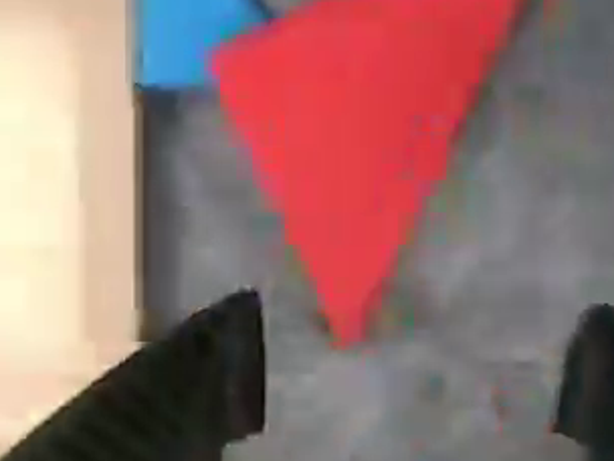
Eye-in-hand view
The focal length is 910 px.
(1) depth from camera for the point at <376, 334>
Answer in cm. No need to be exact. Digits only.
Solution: 20
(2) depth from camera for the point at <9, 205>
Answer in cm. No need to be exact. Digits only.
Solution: 19
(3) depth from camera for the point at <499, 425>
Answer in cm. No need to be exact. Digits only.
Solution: 21
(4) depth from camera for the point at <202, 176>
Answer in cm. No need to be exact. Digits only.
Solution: 19
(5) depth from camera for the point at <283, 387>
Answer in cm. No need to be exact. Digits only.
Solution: 21
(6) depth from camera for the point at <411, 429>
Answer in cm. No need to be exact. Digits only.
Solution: 21
